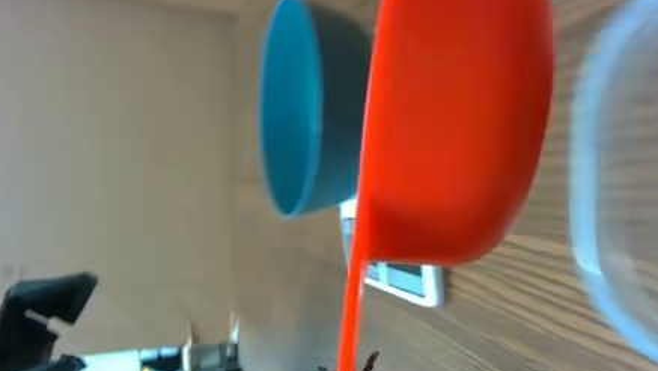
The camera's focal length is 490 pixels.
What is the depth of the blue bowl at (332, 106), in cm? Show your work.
Actual size ≈ 14.1 cm
Edges: (300, 214), (322, 7)
Size in pixels = sqrt((322 - 300)^2 + (214 - 7)^2) = 208 px
Distance = focal length * actual size / size in pixels = 490 * 14.1 / 208 = 33.2 cm
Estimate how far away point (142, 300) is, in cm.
108.3
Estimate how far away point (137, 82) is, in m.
0.995
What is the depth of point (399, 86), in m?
0.077
